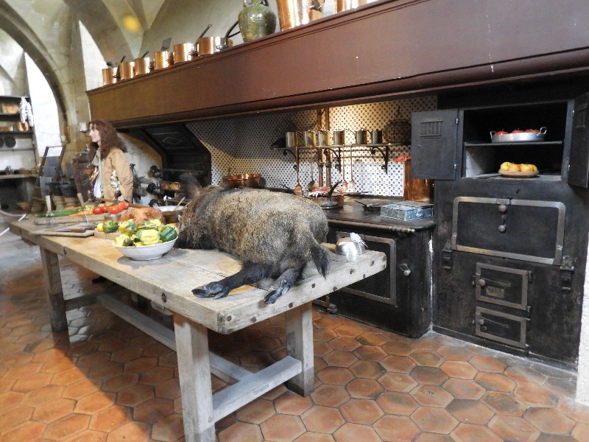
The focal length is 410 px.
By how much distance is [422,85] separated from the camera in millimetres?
2889

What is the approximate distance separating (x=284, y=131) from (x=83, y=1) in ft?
14.4

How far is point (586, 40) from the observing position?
218cm

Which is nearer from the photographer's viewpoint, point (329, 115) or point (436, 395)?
point (436, 395)

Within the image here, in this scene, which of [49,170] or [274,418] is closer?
[274,418]

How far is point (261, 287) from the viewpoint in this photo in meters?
1.98

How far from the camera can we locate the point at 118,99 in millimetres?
6168

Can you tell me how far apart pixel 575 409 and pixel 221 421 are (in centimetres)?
214

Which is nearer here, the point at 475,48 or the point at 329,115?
the point at 475,48

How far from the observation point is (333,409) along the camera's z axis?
99.9 inches

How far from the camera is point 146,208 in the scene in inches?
143

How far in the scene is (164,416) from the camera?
8.26ft

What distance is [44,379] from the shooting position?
3.01 metres

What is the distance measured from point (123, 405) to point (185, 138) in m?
4.29

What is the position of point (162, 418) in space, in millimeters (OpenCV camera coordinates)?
(-807, 1207, 2498)

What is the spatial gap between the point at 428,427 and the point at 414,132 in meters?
2.15

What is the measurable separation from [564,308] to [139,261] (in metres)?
2.82

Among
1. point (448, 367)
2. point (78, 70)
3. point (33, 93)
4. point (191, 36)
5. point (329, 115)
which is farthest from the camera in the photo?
point (33, 93)

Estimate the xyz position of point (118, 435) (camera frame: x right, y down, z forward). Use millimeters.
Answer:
(-1012, 1237, 2357)

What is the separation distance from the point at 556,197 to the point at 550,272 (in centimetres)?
52

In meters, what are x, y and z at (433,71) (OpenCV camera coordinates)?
(0.94, -1.01, 2.77)

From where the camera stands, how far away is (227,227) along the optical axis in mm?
2449

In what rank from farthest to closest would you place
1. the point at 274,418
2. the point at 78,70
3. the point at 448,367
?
the point at 78,70, the point at 448,367, the point at 274,418
